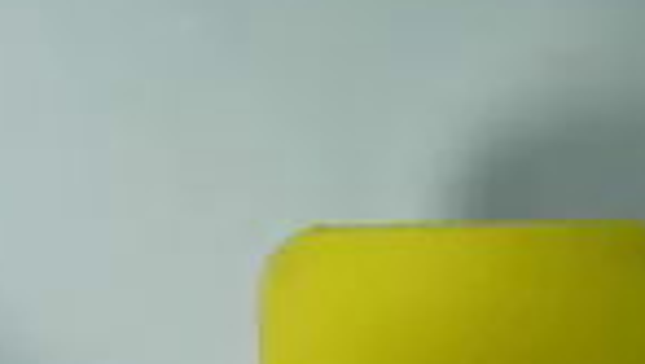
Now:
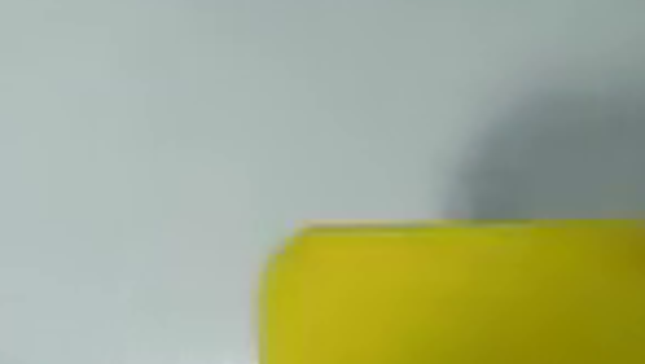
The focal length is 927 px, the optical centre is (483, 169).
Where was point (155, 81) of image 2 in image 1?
out of view
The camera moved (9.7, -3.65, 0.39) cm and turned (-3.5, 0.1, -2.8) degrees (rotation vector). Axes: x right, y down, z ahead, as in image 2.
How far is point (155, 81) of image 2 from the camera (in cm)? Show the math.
Same point in image 1: out of view, so can't triangulate
Depth ≈ 16.9 cm
